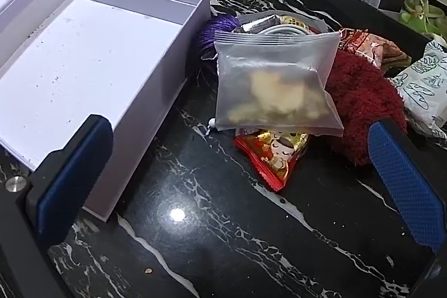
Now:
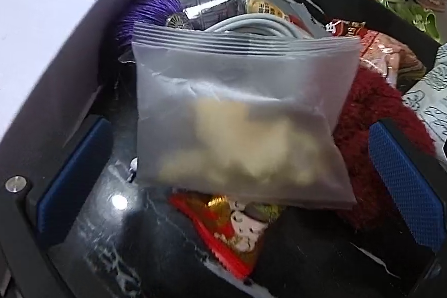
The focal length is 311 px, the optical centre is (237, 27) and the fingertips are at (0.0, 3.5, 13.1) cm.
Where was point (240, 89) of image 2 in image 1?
[276, 63]
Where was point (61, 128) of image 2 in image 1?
[163, 105]
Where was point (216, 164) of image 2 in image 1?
[262, 109]
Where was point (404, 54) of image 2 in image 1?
[388, 46]
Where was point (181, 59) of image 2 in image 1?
[242, 49]
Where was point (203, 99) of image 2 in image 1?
[256, 70]
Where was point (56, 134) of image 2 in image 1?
[160, 105]
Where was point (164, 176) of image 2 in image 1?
[232, 119]
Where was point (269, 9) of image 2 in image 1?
[295, 23]
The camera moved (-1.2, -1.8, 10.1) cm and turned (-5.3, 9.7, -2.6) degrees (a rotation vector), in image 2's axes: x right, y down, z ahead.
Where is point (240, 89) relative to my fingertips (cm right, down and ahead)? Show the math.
Same point in image 1: (276, 63)
Lens distortion: small
With the camera's turn undone = (276, 63) rotated by (5.3, -9.7, 2.6) degrees = (222, 34)
Parallax in y = 34 - 89 = -55 px
Pixels from centre = 34 - 27 = 7 px
Depth = (focal length × move down - pixels from centre × move ahead) / parallax = (311 × (-1.8) - 7 × 10.1) / (-55) = (-559.8 - 70.7) / (-55) = -630.5 / (-55) = 11.5 cm
Right of the camera = (x - centre x) × depth / focal length = (240 - 237) × 11.5 / 311 = 0.1 cm
Down from the camera = (y - centre y) × depth / focal length = (89 - 27) × 11.5 / 311 = 2.3 cm
Offset = (right, down, depth) - fingertips = (0.1, 2.3, 11.5) - (0.0, 3.5, 13.1) = (0.1, -1.2, -1.6) cm
Would the fingertips close on that exact spot? maybe
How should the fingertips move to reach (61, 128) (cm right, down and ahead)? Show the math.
Same point in image 1: (163, 105)
Lens distortion: too large to triangulate
Depth by eye ≈ 14.1 cm
Right of the camera ≈ -9.5 cm
Down from the camera ≈ 5.4 cm
Offset = (right, down, depth) - fingertips = (-9.5, 5.4, 14.1) - (0.0, 3.5, 13.1) = (-9.5, 1.9, 1.0) cm
Would the fingertips close on that exact spot? no
